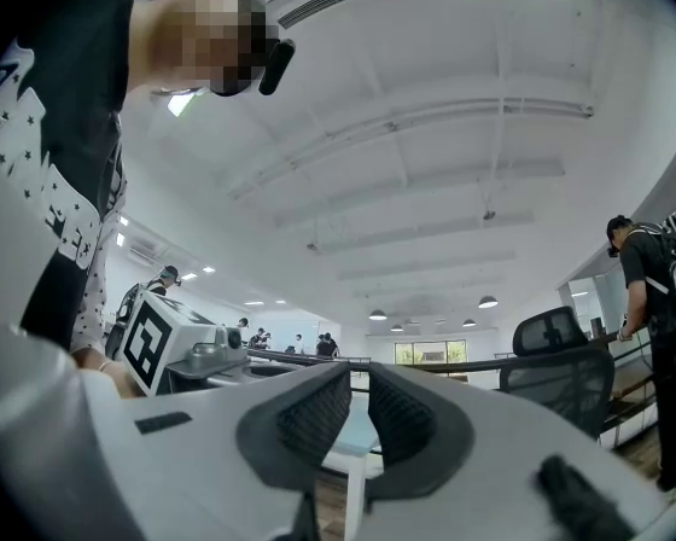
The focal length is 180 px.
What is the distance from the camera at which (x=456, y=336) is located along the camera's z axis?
17.497 ft

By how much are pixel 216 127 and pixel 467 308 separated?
820.6 cm

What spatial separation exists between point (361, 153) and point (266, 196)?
75.51 inches

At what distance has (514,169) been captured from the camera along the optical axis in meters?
1.86

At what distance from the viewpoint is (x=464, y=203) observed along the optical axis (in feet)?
9.55

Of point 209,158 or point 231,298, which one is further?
point 231,298

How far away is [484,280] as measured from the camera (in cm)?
502.9

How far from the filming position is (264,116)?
1.84 metres

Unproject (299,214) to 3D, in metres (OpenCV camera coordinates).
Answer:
(-0.797, -1.158, 3.682)

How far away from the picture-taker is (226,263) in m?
3.01

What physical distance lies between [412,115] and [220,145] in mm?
2615

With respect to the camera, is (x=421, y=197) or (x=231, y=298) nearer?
(x=421, y=197)

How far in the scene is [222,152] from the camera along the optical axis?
90.26 inches

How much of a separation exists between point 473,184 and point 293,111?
2800 millimetres

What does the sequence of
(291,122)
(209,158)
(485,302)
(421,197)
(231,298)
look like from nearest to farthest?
(291,122) < (209,158) < (421,197) < (485,302) < (231,298)

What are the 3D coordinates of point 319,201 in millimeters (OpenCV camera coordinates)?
(-366, -1305, 3323)

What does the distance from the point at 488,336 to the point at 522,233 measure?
3.94 meters

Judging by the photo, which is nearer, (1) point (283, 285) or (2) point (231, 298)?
(1) point (283, 285)

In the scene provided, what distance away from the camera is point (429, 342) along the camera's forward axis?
5546mm

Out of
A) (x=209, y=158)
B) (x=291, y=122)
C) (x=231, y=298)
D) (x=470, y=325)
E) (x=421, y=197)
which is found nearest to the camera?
(x=291, y=122)

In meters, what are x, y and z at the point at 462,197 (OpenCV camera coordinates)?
(2.280, -1.381, 2.780)

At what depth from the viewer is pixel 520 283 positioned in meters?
3.66

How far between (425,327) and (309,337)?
3.98 meters
